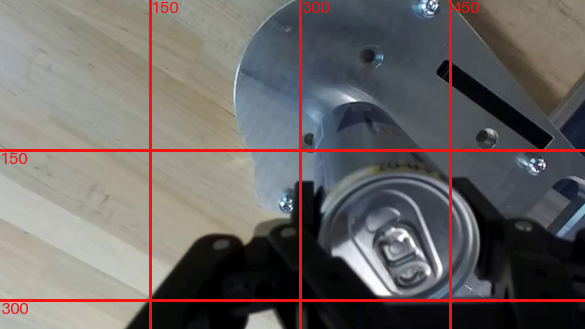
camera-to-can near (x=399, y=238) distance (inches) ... 5
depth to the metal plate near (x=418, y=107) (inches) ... 11
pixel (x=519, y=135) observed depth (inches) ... 11
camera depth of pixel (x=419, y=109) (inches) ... 11
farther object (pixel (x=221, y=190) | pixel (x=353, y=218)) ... pixel (x=221, y=190)
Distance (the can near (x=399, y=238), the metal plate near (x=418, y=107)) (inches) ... 7
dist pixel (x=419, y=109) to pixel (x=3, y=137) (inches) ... 12
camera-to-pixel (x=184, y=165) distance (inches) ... 13
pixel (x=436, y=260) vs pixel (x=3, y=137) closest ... pixel (x=436, y=260)
